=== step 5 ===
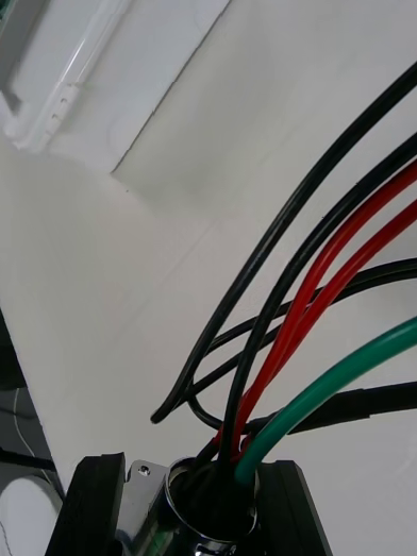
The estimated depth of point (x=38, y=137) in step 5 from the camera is 35 centimeters.
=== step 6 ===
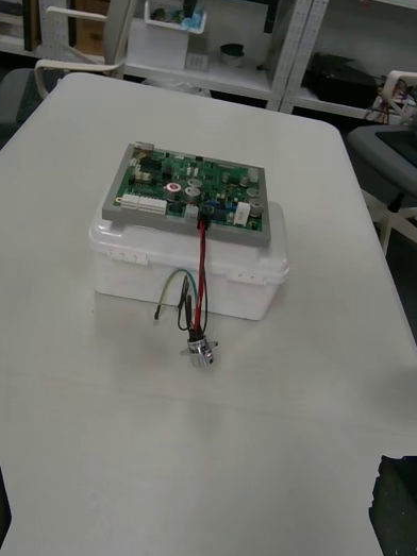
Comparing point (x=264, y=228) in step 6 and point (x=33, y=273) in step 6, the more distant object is point (x=33, y=273) in step 6.
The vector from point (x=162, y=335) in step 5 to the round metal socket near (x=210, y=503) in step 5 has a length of 28 centimeters.
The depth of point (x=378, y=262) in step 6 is 77 centimeters.
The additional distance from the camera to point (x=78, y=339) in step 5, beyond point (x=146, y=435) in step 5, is 7 centimeters.
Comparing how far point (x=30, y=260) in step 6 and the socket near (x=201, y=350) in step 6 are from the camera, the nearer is the socket near (x=201, y=350) in step 6.
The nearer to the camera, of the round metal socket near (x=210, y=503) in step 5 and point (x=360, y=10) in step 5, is the round metal socket near (x=210, y=503) in step 5.
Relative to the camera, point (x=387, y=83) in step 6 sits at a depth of 179 centimeters.
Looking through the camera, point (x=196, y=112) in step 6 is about 110 centimeters away.
